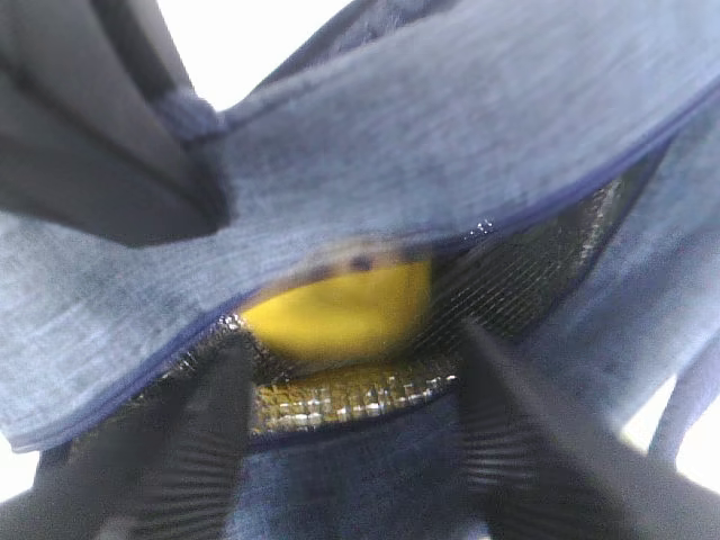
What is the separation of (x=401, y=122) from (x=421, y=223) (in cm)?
2.6

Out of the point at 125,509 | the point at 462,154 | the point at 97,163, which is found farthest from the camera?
the point at 462,154

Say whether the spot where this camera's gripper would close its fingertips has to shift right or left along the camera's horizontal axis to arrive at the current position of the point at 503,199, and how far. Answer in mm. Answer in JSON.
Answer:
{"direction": "right", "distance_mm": 31}

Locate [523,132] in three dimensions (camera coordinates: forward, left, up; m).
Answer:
(0.109, -0.032, 0.023)

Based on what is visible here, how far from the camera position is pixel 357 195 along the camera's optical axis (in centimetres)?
11.5

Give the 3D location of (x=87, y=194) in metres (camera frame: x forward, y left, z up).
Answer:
(0.089, 0.044, 0.009)

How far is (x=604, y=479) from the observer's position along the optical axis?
6.7cm

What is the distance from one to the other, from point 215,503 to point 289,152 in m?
0.06

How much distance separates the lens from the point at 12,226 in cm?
10.8

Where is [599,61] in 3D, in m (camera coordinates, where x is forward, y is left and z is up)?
(0.106, -0.045, 0.036)

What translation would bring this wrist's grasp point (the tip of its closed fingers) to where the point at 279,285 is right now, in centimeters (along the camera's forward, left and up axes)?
(1.2, 1.9, 1.7)

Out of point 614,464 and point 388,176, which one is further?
point 388,176

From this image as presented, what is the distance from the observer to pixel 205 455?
82 millimetres

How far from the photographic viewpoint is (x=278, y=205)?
0.11 metres

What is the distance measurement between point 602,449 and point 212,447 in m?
0.06

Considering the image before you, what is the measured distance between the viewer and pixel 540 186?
11.5 cm

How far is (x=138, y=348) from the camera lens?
125 mm

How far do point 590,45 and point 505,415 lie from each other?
0.229ft

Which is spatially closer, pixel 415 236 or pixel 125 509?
pixel 125 509

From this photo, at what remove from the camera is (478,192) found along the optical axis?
0.380ft

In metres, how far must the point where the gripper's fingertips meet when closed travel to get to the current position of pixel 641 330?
0.07

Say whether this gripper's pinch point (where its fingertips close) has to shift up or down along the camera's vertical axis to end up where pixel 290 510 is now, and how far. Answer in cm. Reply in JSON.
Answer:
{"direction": "down", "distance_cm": 3.6}

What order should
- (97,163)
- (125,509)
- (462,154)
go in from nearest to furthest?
(125,509) → (97,163) → (462,154)

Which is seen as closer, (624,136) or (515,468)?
(515,468)

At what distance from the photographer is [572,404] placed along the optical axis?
88mm

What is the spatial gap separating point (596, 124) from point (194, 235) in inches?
3.34

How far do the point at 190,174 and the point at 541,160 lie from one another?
6.8 cm
